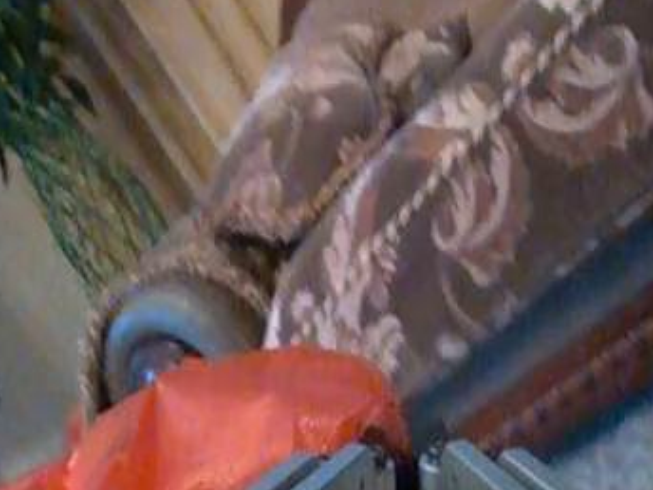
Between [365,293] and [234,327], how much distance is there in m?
0.26

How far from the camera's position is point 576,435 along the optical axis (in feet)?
3.19

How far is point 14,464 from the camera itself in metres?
2.26

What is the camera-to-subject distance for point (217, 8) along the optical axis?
2.42 metres

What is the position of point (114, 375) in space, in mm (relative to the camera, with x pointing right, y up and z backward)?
(-345, -160, -1032)

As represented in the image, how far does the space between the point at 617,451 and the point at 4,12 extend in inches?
71.10

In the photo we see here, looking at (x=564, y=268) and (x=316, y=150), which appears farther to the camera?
(x=316, y=150)

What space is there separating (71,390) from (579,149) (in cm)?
222.5

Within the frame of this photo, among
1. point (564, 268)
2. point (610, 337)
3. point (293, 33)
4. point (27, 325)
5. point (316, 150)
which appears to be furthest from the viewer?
point (27, 325)

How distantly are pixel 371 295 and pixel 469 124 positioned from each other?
0.684 feet

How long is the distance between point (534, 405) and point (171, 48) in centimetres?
203.3

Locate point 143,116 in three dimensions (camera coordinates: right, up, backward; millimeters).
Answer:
(-767, 405, -2635)

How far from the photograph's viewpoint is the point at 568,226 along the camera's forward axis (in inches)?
27.32

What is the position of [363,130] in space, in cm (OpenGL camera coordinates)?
(6.1, 13.9, -99.6)

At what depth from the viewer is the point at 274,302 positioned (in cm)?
93.2

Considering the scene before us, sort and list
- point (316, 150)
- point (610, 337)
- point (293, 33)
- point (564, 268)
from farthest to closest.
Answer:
point (293, 33)
point (316, 150)
point (610, 337)
point (564, 268)

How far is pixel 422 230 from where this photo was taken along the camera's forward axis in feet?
2.52

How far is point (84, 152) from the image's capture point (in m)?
1.98

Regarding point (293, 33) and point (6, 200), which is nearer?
point (293, 33)

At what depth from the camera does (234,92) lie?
8.341 feet

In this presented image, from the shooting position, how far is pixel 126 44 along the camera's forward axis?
8.337 feet

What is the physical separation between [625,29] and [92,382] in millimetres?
878

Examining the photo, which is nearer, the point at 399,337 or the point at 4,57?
the point at 399,337
